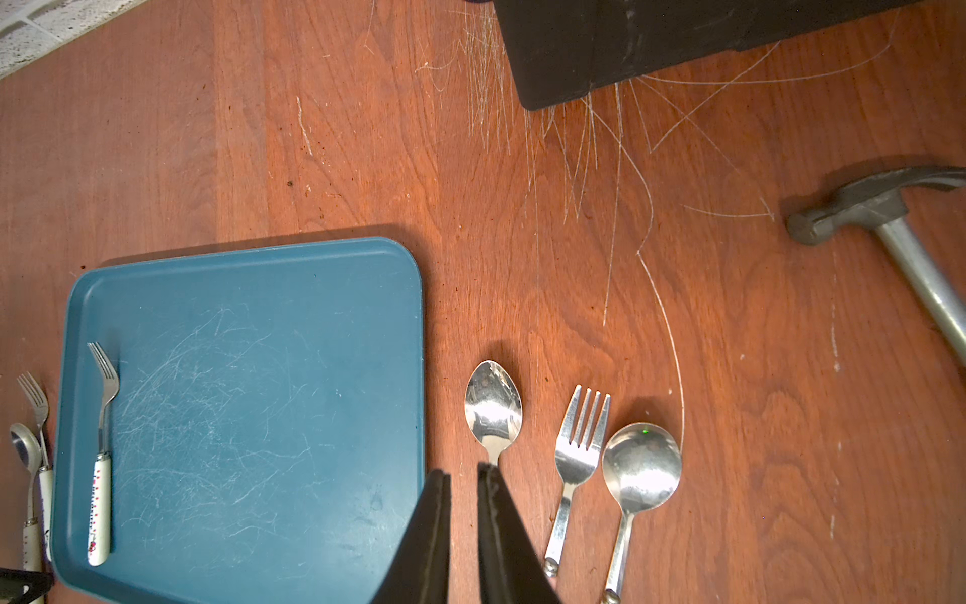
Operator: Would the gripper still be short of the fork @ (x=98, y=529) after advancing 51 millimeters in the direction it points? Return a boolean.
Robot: True
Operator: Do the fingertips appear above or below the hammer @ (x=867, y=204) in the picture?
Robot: Below
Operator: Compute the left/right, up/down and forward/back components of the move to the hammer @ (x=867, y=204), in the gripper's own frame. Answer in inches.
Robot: 6.9 inches to the right / 2.2 inches up / 3.6 inches forward
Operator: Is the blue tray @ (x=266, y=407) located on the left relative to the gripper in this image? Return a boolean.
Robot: True
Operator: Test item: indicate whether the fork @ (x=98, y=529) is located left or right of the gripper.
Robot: Left
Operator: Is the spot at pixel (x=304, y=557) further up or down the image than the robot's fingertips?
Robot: Down
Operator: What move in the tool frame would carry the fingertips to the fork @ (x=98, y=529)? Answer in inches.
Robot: 12.8 inches to the left / 8.4 inches down / 4.5 inches forward
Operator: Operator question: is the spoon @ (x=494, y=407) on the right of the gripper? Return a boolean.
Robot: True
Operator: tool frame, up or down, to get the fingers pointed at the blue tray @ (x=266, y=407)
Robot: Down
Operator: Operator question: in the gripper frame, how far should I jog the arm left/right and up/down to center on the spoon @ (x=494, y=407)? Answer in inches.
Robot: 0.5 inches to the right / 2.1 inches down
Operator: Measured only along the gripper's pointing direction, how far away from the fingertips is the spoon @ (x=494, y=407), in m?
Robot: 0.088 meters
